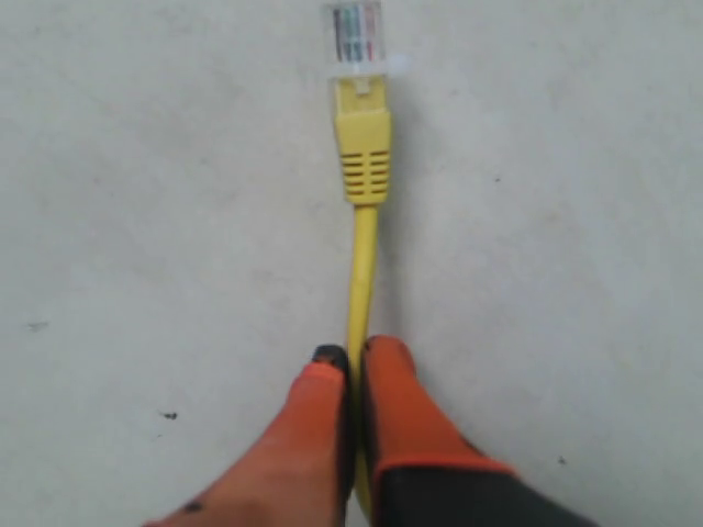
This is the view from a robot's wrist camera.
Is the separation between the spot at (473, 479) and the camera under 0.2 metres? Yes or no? Yes
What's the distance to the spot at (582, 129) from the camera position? Its depth is about 0.134 metres.
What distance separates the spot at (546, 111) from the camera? Looks like 0.132 metres.
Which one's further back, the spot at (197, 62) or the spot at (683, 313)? It's the spot at (683, 313).
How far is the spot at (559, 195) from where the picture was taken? Estimated at 0.137 metres.
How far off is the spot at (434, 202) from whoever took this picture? Estimated at 0.134 metres.
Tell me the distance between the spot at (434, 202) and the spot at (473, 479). Best guess: 0.076 metres.
